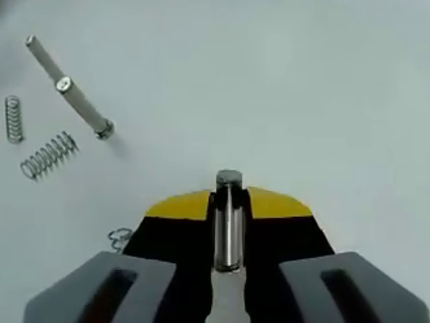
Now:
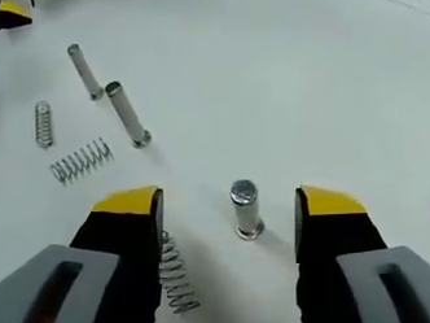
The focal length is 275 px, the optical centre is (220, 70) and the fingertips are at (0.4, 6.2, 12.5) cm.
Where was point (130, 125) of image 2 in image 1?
[89, 117]
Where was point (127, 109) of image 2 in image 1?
[83, 103]
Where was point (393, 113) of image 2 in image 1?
[376, 91]
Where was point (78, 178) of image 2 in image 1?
[48, 173]
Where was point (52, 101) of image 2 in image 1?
[21, 94]
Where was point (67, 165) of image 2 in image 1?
[37, 161]
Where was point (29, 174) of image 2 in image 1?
[4, 172]
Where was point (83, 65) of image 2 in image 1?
[44, 56]
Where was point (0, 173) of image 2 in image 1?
out of view
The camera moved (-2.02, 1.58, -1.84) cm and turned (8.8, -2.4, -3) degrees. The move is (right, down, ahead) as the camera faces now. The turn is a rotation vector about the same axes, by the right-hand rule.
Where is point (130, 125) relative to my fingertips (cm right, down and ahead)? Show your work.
In image 1: (89, 117)
Lens distortion: too large to triangulate
Depth by eye ≈ 18.6 cm
Right of the camera ≈ -6.4 cm
Down from the camera ≈ 3.9 cm
Offset = (right, down, depth) − fingertips = (-6.4, 3.9, 18.6) − (0.4, 6.2, 12.5) = (-6.8, -2.3, 6.1) cm
Would closing now pinch that exact spot? no
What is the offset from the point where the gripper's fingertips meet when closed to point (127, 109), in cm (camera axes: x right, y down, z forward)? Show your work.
In image 1: (83, 103)
Lens distortion: too large to triangulate
Depth by eye ≈ 17.9 cm
Right of the camera ≈ -6.3 cm
Down from the camera ≈ 2.6 cm
Offset = (right, down, depth) − fingertips = (-6.3, 2.6, 17.9) − (0.4, 6.2, 12.5) = (-6.7, -3.6, 5.4) cm
Would closing now pinch that exact spot? no
